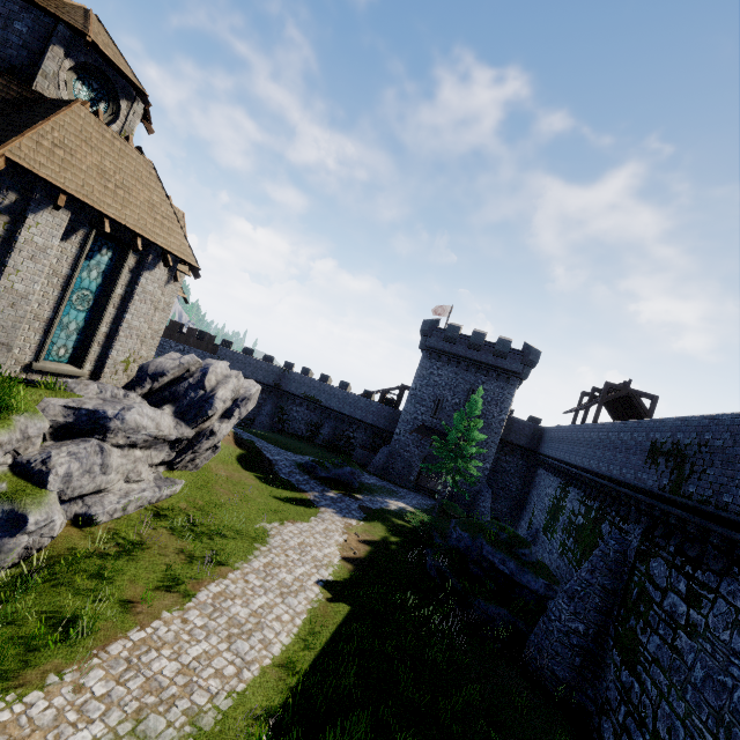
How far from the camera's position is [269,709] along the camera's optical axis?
27.6 ft

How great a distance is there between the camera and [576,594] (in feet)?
45.0

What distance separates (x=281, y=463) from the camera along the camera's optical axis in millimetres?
27094

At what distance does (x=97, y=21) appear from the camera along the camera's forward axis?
15109 millimetres

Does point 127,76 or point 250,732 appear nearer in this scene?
point 250,732

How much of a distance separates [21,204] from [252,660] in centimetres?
1399

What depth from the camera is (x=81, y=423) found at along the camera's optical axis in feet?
38.5

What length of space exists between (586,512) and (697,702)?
11238 millimetres

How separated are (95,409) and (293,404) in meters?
34.2

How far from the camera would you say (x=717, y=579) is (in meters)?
8.72

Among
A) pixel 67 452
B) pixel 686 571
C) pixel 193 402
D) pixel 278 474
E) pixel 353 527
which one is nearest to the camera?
pixel 686 571

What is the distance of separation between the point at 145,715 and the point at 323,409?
3746cm

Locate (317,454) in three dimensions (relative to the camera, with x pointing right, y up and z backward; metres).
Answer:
(-5.05, -8.15, -35.50)

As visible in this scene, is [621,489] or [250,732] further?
[621,489]

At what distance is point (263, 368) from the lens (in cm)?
4569

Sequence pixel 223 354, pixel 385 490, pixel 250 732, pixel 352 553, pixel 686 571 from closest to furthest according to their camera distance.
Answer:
pixel 250 732 < pixel 686 571 < pixel 352 553 < pixel 385 490 < pixel 223 354

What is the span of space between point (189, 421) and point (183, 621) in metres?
8.12

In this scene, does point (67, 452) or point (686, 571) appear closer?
point (686, 571)

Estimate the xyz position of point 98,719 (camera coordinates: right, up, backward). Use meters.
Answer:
(-5.06, -6.52, -6.90)

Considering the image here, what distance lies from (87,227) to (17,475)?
786 centimetres

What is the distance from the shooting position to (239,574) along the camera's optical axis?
504 inches

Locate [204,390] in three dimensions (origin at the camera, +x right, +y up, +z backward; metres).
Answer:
(-7.51, -0.92, -16.75)

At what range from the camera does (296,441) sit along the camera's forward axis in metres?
39.9
